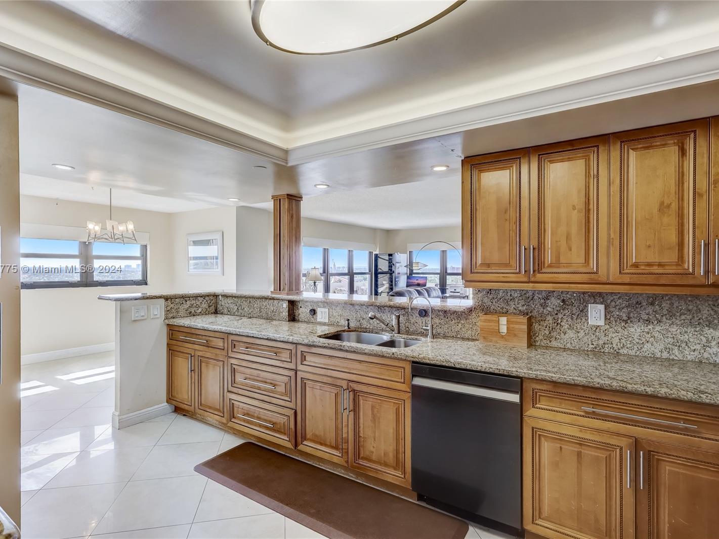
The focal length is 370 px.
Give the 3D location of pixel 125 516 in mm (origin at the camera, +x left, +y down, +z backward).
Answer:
(1307, 1385, -2118)

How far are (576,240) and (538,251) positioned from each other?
0.20m

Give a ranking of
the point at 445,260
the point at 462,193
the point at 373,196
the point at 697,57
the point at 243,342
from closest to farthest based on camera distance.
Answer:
the point at 697,57, the point at 462,193, the point at 243,342, the point at 373,196, the point at 445,260

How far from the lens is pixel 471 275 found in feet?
7.98

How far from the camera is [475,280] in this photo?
2.41m

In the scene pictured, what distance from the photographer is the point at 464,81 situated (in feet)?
6.59

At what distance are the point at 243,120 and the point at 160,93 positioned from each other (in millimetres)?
515

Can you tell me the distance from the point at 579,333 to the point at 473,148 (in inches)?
52.5

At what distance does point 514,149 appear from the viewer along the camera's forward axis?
7.48 feet

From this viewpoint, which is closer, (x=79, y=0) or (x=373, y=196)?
(x=79, y=0)

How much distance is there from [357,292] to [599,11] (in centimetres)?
868

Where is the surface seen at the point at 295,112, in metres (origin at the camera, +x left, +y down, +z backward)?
(0.41, -1.01, -2.43)

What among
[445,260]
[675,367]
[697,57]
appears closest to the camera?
[697,57]

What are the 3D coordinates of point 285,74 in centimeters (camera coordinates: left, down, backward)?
(39, -103, -197)

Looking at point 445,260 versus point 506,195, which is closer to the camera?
point 506,195

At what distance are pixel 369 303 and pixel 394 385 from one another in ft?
2.92

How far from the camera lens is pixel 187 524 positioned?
2054 millimetres

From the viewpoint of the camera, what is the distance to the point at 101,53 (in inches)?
71.5

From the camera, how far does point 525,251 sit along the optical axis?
2.24 meters

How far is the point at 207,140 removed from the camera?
2332 millimetres

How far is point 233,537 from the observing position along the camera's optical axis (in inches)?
77.1

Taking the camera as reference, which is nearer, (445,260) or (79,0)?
(79,0)

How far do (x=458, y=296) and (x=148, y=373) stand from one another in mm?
6803
